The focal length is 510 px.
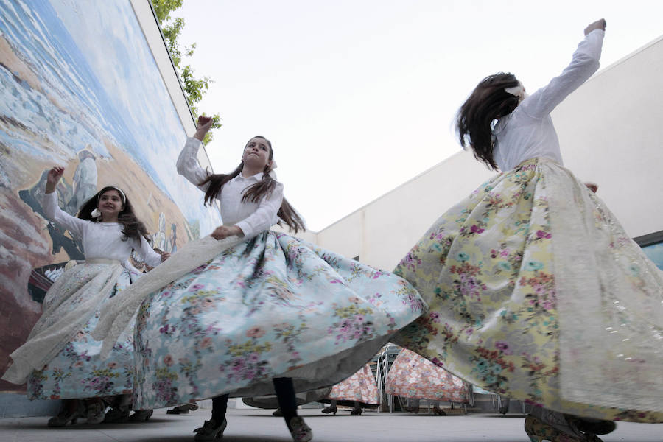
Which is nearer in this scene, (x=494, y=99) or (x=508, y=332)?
(x=508, y=332)

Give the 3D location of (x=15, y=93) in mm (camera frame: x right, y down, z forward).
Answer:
(-1765, -715, 2832)

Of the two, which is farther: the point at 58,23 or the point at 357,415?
the point at 357,415

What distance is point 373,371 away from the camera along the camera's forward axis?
762 cm

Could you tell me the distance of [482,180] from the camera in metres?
8.86

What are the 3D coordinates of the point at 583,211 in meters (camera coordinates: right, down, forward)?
(0.92, -0.04, 1.86)

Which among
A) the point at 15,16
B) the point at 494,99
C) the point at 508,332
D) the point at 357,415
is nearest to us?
the point at 508,332

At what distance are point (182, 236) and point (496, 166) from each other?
5.02 metres

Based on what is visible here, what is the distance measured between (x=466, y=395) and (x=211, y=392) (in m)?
4.16

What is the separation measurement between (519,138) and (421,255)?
2.20 feet

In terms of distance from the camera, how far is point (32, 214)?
296 centimetres

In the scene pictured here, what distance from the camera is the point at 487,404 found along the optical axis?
628 cm

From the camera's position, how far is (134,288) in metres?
1.95

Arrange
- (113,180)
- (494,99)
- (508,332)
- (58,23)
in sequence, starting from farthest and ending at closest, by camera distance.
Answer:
(113,180), (58,23), (494,99), (508,332)

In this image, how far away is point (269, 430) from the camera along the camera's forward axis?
2664 millimetres

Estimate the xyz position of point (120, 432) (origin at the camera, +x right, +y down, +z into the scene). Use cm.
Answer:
(-96, 97, 231)

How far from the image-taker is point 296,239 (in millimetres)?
2223

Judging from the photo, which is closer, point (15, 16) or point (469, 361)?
point (469, 361)

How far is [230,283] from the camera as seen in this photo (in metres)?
1.80

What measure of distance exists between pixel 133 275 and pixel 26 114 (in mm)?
1122

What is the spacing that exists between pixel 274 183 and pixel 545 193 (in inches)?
46.6

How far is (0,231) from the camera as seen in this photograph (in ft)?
8.75

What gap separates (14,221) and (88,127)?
3.97 feet
